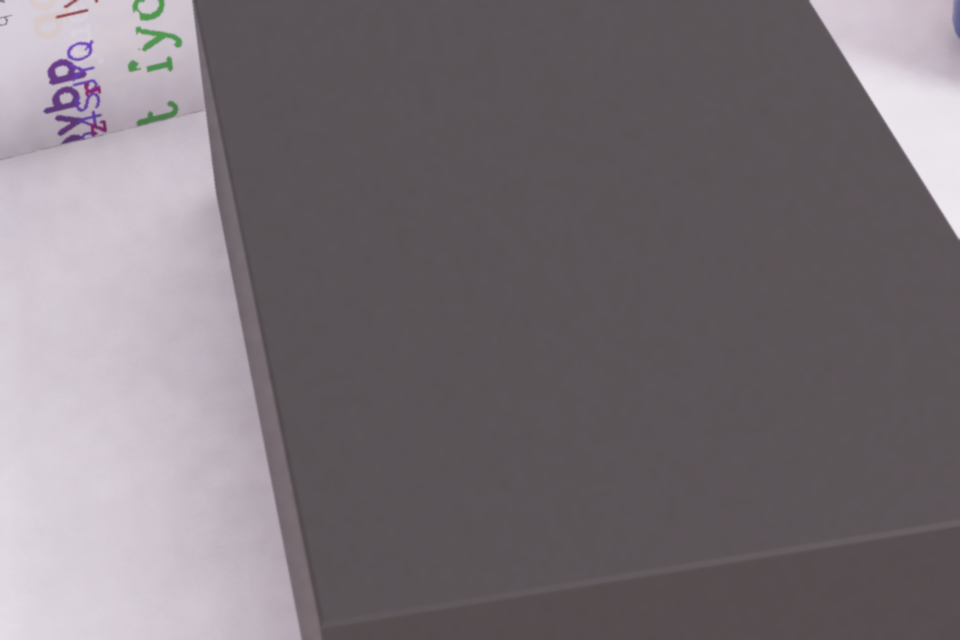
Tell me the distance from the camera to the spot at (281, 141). about 0.562 metres
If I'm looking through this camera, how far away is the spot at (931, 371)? about 0.483 metres
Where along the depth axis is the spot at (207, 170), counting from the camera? about 0.677 metres
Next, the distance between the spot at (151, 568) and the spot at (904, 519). about 0.180 metres
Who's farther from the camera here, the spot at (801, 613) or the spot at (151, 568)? the spot at (151, 568)
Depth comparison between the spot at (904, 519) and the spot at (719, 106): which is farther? the spot at (719, 106)
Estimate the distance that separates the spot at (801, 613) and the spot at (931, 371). about 0.061 metres
